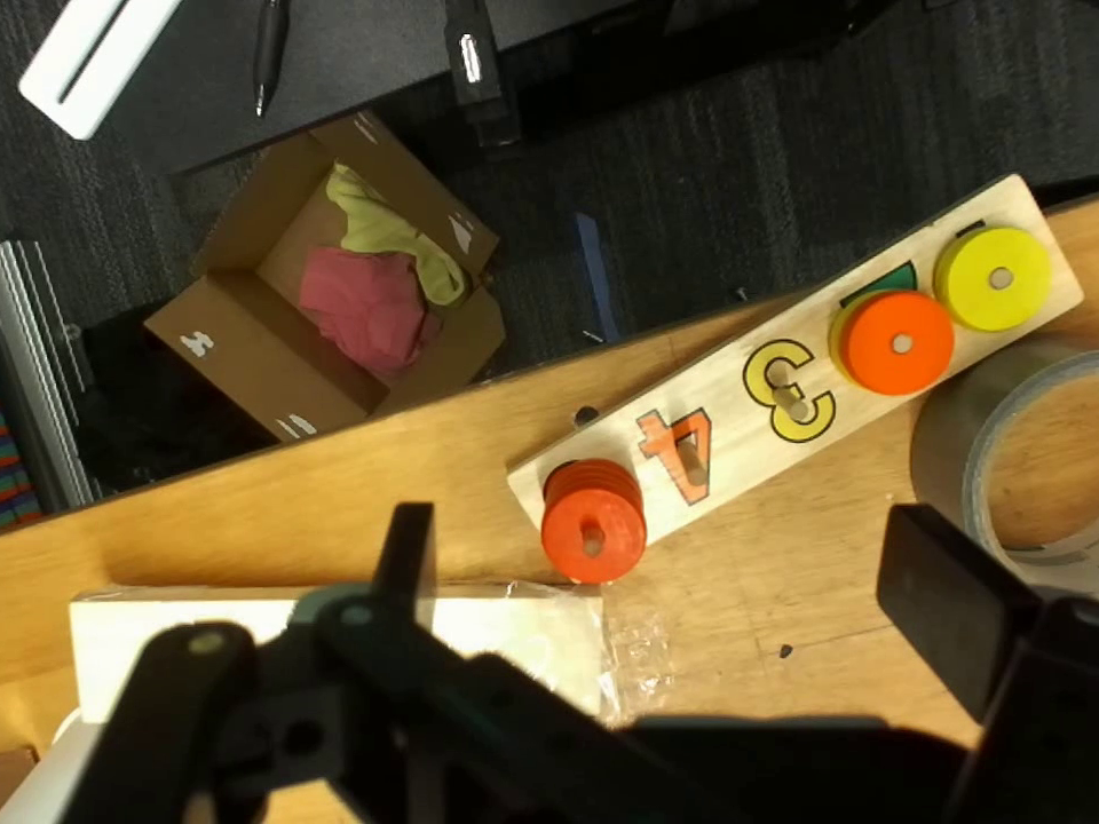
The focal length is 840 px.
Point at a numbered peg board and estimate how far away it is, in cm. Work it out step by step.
Position in the image: (761, 402)
Opposite edges: (636, 477), (1051, 235)
Apparent size = √((1051 - 636)² + (477 - 235)²) = 480 px
True size ≈ 17.4 cm
Depth = focal length · true size / apparent size = 840 · 17.4 / 480 = 30.4 cm
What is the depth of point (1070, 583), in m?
0.311
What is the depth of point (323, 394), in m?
1.093
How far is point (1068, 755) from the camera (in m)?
0.081
